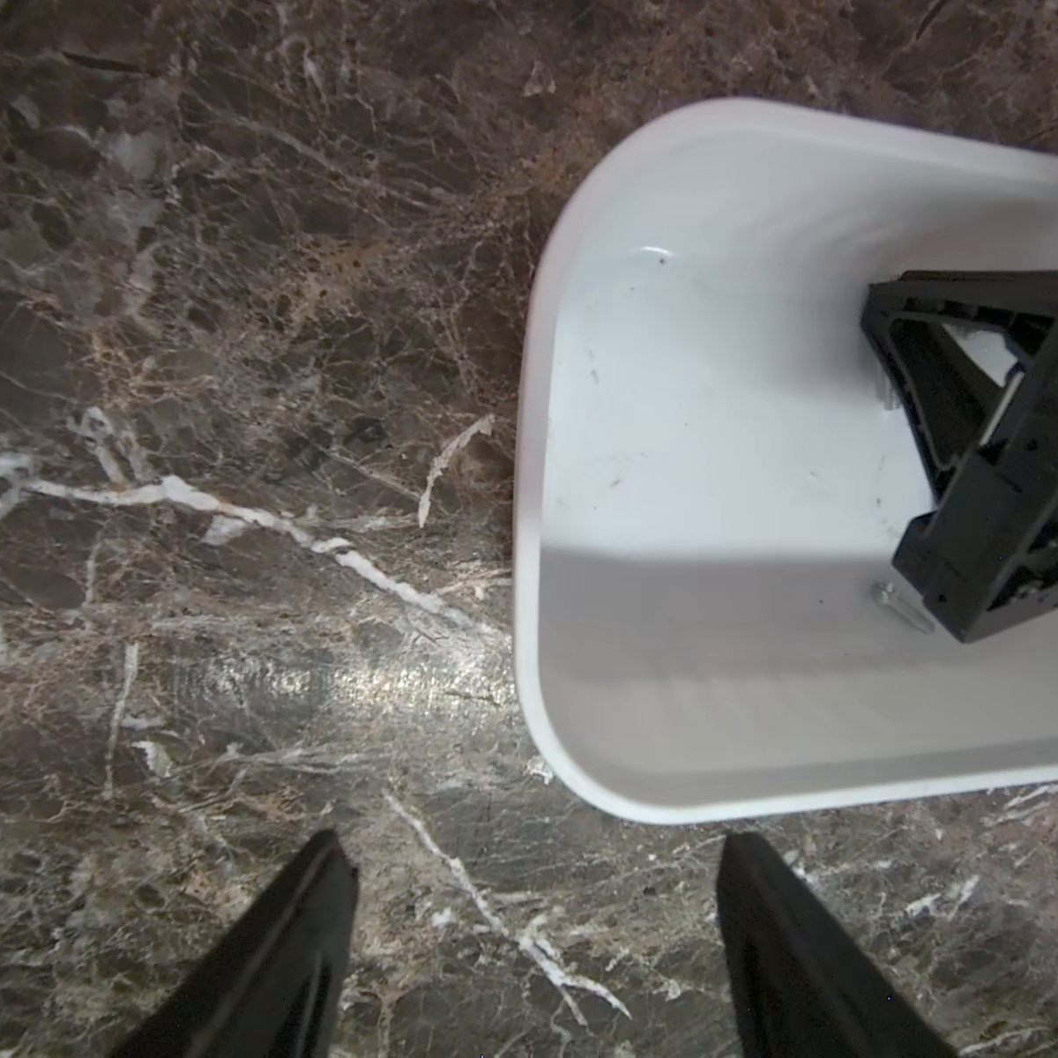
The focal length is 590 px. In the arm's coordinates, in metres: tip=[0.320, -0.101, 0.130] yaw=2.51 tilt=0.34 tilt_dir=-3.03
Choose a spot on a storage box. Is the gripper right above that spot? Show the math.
Storage box: pixel (529, 550)
Where the gripper would land: (454, 604)
Gap right in the picture ~ 0.009 m
Gap up in the picture ~ 0.036 m
Picture right, in the arm's axes = (cos(yaw), sin(yaw)) = (cos(2.51), sin(2.51)) = (-0.807, 0.590)
Picture up, in the arm's axes = (-sin(yaw), cos(yaw)) = (-0.590, -0.807)
Move = gap right * picture right + gap up * picture up = 0.009 * (-0.807, 0.590) + 0.036 * (-0.590, -0.807) = (-0.029, -0.024) m
New position = tip + move = (0.320, -0.101) + (-0.029, -0.024) = (0.291, -0.125) m
Length of the move = sqrt((-0.029)**2 + (-0.024)**2) = 0.038 m
Lined up (within 0.02 m)? 0.038 >= 0.02, so no
